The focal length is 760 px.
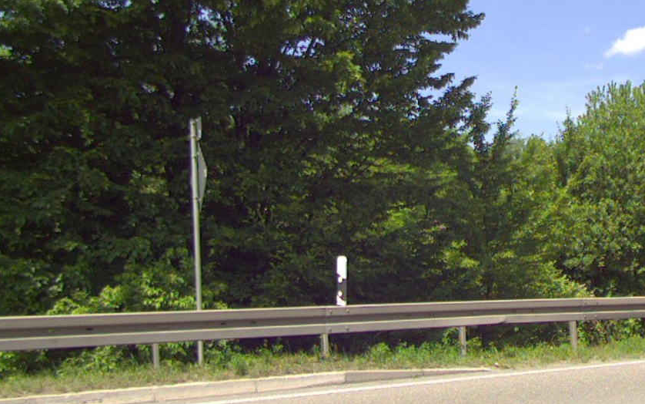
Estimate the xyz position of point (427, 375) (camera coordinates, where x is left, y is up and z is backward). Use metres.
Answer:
(-1.18, -1.85, -8.31)

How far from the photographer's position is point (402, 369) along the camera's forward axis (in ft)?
27.9

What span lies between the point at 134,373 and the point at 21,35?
5.05m

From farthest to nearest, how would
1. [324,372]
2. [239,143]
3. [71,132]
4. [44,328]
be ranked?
[239,143] > [71,132] > [324,372] > [44,328]

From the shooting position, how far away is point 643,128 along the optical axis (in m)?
24.6

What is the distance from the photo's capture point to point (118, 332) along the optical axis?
7.73 metres

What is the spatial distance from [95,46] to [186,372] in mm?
5491

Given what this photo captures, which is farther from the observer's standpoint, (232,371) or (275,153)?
(275,153)

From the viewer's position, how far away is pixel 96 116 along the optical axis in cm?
1052

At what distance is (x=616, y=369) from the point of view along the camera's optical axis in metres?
8.54

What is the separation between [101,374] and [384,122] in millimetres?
6340

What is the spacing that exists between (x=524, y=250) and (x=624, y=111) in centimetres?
1389

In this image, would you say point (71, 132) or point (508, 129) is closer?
point (71, 132)

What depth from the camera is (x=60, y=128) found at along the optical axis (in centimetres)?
1089

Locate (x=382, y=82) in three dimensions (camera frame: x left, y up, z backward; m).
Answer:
(-0.95, 1.76, -11.77)

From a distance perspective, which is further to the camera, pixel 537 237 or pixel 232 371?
pixel 537 237

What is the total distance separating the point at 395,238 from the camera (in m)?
12.2

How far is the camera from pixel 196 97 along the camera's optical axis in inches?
488

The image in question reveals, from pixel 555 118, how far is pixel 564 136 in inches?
25.8

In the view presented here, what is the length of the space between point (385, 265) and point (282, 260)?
1.95 metres

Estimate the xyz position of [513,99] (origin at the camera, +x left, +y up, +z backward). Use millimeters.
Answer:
(-3744, 1903, -14511)

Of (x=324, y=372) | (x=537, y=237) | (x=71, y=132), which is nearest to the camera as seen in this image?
(x=324, y=372)

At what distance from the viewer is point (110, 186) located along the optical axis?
1056cm
